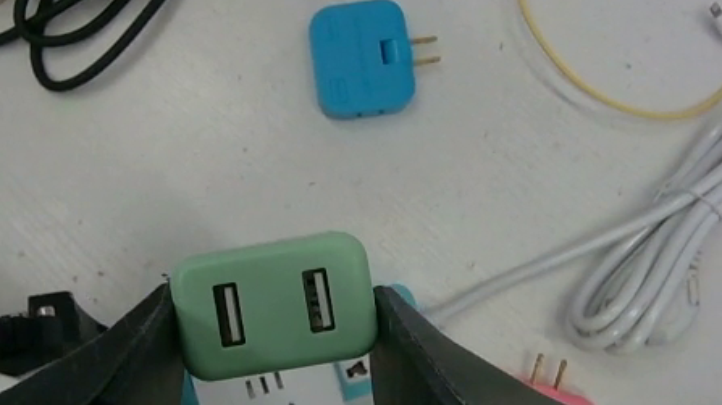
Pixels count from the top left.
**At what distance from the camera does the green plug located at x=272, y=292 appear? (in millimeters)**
128

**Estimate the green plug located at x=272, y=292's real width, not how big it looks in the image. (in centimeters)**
2.5

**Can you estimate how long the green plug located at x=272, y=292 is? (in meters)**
0.040

